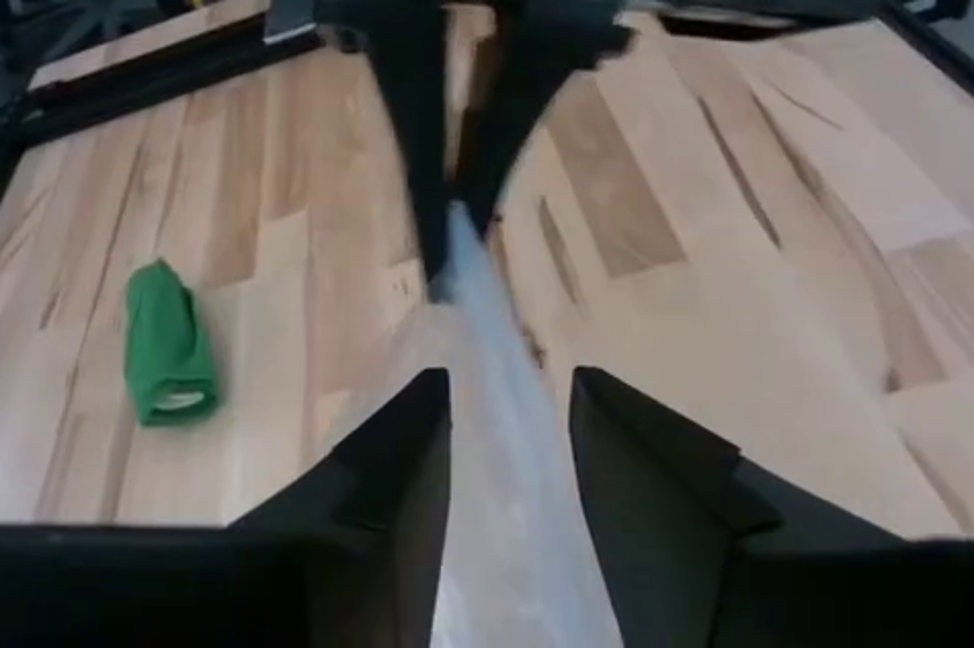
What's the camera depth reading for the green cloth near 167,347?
Looking through the camera, the green cloth near 167,347 is about 0.386 m away.
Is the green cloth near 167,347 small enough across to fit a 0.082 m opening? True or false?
True.
